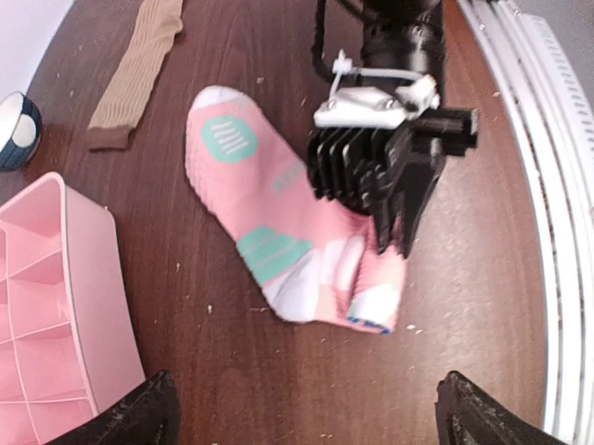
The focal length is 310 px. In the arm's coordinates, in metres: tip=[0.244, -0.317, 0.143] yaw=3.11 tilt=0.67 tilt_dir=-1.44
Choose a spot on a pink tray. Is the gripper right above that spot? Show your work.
Pink tray: at (69, 352)
Going straight down, the gripper lands at: (331, 344)
Gap right in the image: about -0.264 m
Gap up in the image: about -0.034 m
Image right, in the arm's axes = (cos(yaw), sin(yaw)) = (cos(3.11), sin(3.11)) = (-1.000, 0.032)
Image up, in the arm's axes = (-sin(yaw), cos(yaw)) = (-0.032, -1.000)
Move = gap right * image right + gap up * image up = -0.264 * (-1.000, 0.032) + (-0.034) * (-0.032, -1.000) = (0.265, 0.026) m
New position = tip + move = (0.244, -0.317) + (0.265, 0.026) = (0.509, -0.291) m
Length of the move = sqrt(0.265^2 + 0.026^2) = 0.266 m
Lined up (within 0.02 m)? 0.266 >= 0.02, so no
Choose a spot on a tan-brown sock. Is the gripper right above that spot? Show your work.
Tan-brown sock: at (122, 104)
Going straight down, the gripper lands at: (331, 344)
Gap right in the image: about -0.232 m
Gap up in the image: about 0.245 m
Image right, in the arm's axes = (cos(yaw), sin(yaw)) = (cos(3.11), sin(3.11)) = (-1.000, 0.032)
Image up, in the arm's axes = (-sin(yaw), cos(yaw)) = (-0.032, -1.000)
Move = gap right * image right + gap up * image up = -0.232 * (-1.000, 0.032) + 0.245 * (-0.032, -1.000) = (0.224, -0.252) m
New position = tip + move = (0.244, -0.317) + (0.224, -0.252) = (0.468, -0.569) m
Length of the move = sqrt(0.224^2 + (-0.252)^2) = 0.337 m
Lined up (within 0.02 m)? 0.337 >= 0.02, so no
